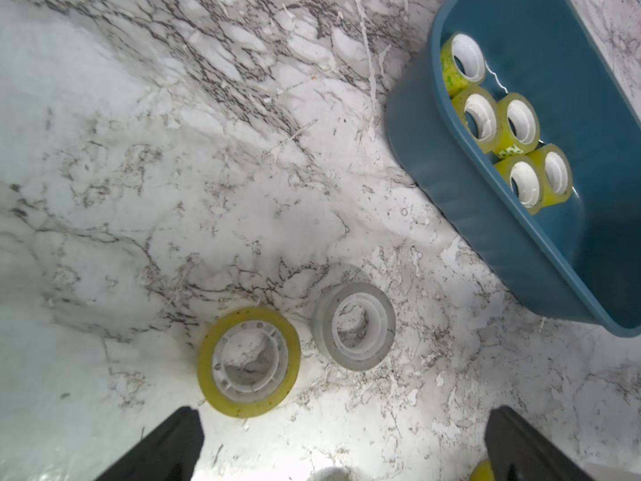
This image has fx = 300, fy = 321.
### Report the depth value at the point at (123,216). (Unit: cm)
14.6cm.

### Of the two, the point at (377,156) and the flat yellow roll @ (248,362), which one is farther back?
The point at (377,156).

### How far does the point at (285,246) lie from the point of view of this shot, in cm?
17.3cm.

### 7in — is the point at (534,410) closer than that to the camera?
No.

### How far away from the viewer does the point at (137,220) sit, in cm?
14.8cm.

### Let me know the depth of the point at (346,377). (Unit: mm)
176mm.

